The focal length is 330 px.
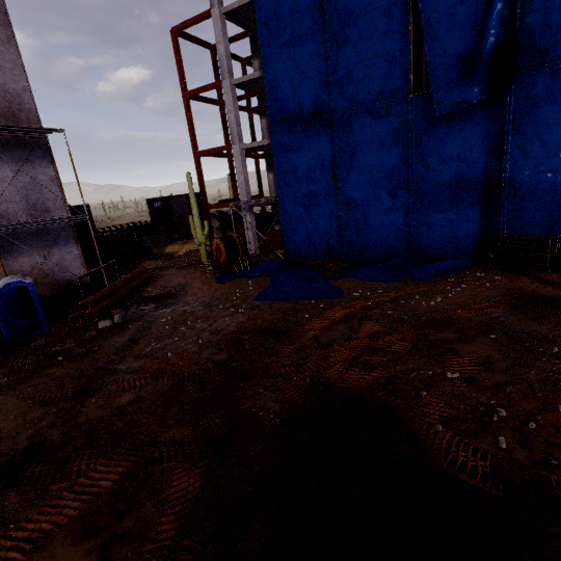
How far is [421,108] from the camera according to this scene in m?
15.5

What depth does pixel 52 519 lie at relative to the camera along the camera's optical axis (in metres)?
5.36

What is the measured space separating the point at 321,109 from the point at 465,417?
16.8m

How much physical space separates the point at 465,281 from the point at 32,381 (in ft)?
51.3

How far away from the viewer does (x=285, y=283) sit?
1635 cm

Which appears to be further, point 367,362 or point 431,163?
point 431,163

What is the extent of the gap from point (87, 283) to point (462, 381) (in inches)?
743

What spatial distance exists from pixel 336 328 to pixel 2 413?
30.3 ft

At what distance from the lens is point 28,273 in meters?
16.5

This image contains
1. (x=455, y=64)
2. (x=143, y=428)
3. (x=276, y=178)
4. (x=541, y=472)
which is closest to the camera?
(x=541, y=472)

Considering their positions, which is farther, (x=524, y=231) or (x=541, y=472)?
(x=524, y=231)

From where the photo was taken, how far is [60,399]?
8887mm

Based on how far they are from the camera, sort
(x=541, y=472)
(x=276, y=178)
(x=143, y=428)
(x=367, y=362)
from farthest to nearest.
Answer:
(x=276, y=178), (x=367, y=362), (x=143, y=428), (x=541, y=472)

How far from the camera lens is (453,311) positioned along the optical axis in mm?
10751

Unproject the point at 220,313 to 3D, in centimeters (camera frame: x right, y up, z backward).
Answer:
(-239, -134, -1367)

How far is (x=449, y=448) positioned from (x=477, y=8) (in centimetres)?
1688

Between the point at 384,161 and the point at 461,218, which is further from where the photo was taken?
the point at 384,161

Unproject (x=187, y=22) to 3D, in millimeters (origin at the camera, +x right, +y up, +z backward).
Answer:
(-6104, 17163, -22714)

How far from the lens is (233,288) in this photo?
56.0ft

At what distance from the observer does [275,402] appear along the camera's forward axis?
766cm

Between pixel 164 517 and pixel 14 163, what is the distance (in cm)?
1748

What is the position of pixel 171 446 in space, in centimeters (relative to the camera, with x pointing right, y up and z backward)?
(-214, -330, -668)

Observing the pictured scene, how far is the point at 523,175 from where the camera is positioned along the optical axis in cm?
1425
